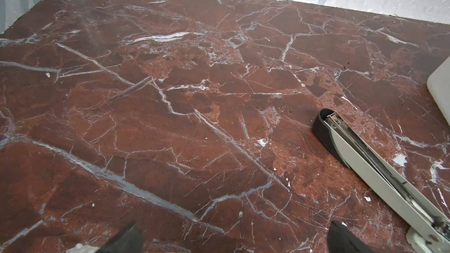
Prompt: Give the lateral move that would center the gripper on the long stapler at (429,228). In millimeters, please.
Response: right 175

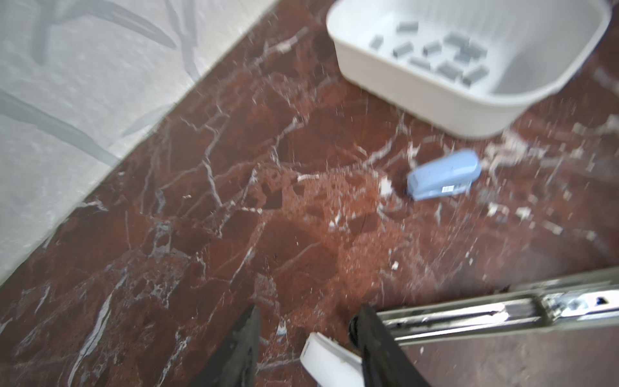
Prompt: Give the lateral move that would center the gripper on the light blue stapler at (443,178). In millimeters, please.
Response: right 126

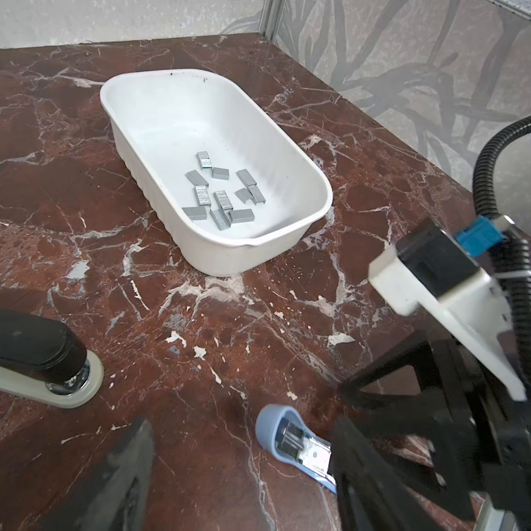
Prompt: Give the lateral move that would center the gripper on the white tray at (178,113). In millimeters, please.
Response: left 75

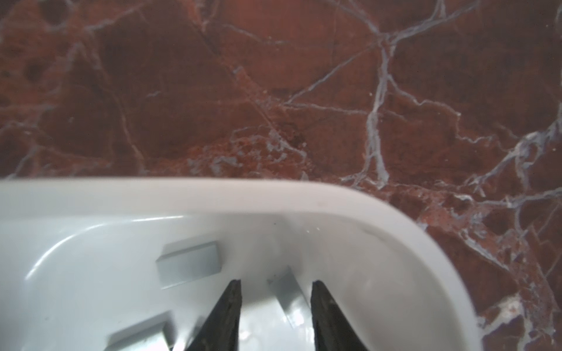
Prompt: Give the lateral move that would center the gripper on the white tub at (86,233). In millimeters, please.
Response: left 78

